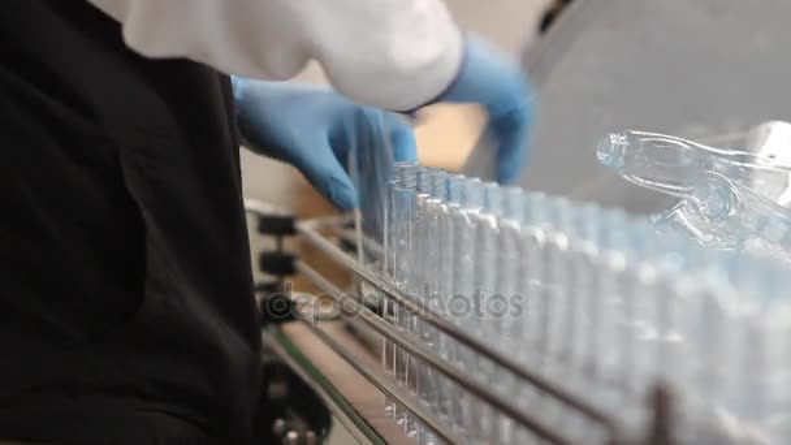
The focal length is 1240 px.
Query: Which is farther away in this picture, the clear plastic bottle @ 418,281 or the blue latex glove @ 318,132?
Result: blue latex glove
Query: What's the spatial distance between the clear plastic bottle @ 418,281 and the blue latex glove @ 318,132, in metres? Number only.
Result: 0.188
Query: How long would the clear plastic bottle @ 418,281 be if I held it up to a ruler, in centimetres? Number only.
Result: 17.9
